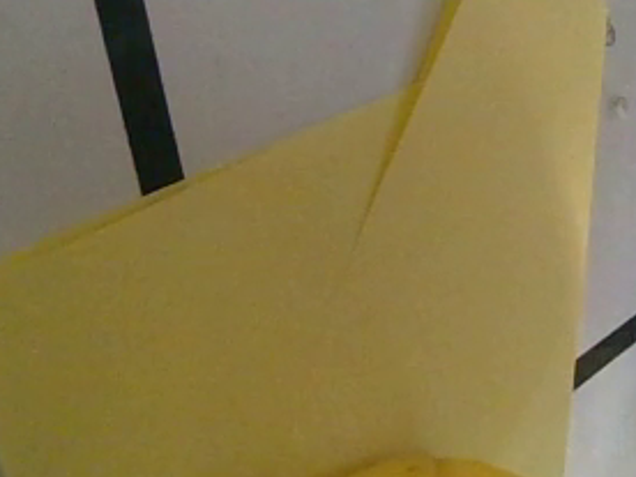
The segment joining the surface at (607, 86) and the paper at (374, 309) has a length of 4.5 cm.
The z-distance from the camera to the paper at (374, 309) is 9.0 cm.
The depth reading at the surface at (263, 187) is 8.0 cm.
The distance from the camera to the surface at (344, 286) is 8.8 cm.
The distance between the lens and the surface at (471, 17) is 9.3 cm.
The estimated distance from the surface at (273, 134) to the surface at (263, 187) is 0.5 cm.
